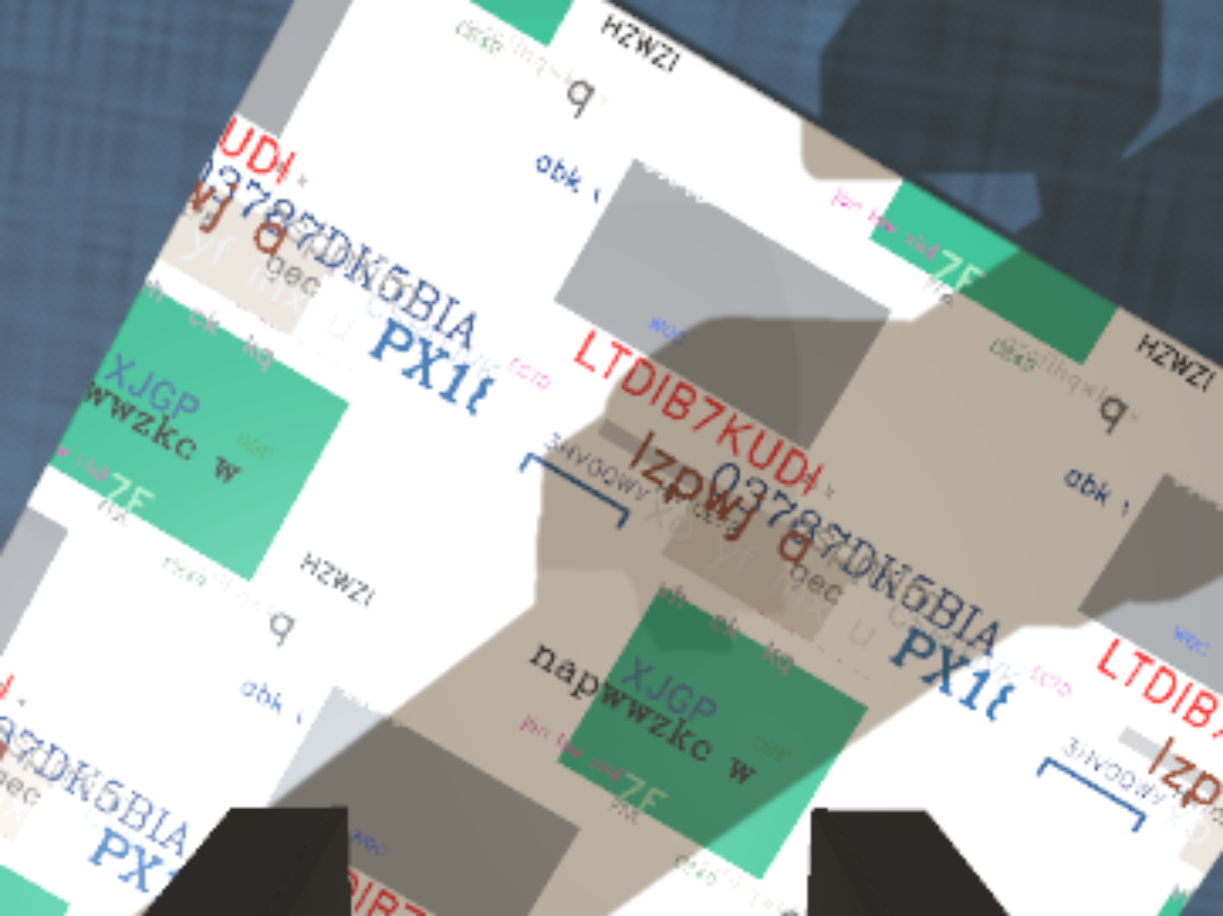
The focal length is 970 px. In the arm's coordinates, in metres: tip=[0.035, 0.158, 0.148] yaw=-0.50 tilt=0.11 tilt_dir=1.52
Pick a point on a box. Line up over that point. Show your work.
Box: at (613, 637)
Going straight down, the gripper lands at: (601, 720)
Offset right in the image ≈ 0.001 m
Offset up in the image ≈ 0.014 m
Image right, in the arm's axes = (cos(yaw), sin(yaw)) = (cos(-0.50), sin(-0.50)) = (0.878, -0.479)
Image up, in the arm's axes = (-sin(yaw), cos(yaw)) = (0.479, 0.878)
Move = offset right · image right + offset up · image up = 0.001 · (0.878, -0.479) + 0.014 · (0.479, 0.878) = (0.008, 0.012) m
New position = tip + move = (0.035, 0.158) + (0.008, 0.012) = (0.043, 0.170) m
Distance to move = √(0.008² + 0.012²) = 0.014 m
Lined up already (within 0.02 m)? 0.014 < 0.02, so yes
